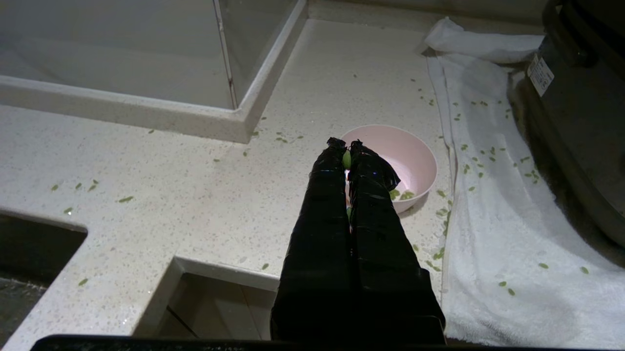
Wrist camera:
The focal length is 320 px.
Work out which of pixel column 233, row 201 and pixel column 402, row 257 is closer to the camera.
pixel column 402, row 257
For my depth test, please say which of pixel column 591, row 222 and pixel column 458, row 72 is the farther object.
pixel column 458, row 72
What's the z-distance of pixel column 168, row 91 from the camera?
40.0 cm
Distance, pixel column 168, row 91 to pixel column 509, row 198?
44.1 cm
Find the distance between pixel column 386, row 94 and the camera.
51.5 cm
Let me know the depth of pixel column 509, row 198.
38.5 cm
